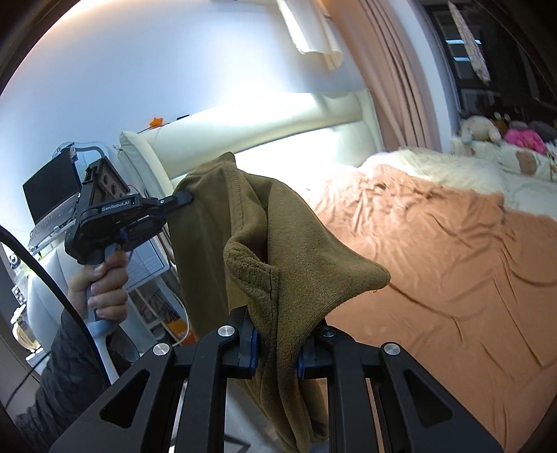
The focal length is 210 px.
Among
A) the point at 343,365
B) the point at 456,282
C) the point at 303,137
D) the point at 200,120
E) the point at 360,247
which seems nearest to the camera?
the point at 343,365

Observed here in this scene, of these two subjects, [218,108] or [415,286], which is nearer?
[415,286]

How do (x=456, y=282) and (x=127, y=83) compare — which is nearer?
(x=456, y=282)

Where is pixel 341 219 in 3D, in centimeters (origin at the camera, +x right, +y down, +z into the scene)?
(25.2, -8.0, 89.3)

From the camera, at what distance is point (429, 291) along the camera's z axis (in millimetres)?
461

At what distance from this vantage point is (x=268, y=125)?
1.18 metres

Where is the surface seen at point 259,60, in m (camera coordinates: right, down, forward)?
(-0.135, -1.229, 1.196)

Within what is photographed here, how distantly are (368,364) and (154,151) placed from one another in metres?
1.13

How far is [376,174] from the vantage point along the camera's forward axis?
1.07m

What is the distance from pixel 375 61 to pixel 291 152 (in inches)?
42.82

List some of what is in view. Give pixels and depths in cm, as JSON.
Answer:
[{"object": "olive-brown fleece garment", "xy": [278, 251], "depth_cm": 10.8}]

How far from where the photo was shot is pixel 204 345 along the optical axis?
0.241 feet

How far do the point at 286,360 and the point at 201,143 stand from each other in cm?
112.9

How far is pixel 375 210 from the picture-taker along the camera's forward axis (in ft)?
2.85

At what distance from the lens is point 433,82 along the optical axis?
1.02 m

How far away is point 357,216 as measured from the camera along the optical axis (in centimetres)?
87.4

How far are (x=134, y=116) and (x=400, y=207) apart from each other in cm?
140.2

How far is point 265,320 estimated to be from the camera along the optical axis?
90 millimetres
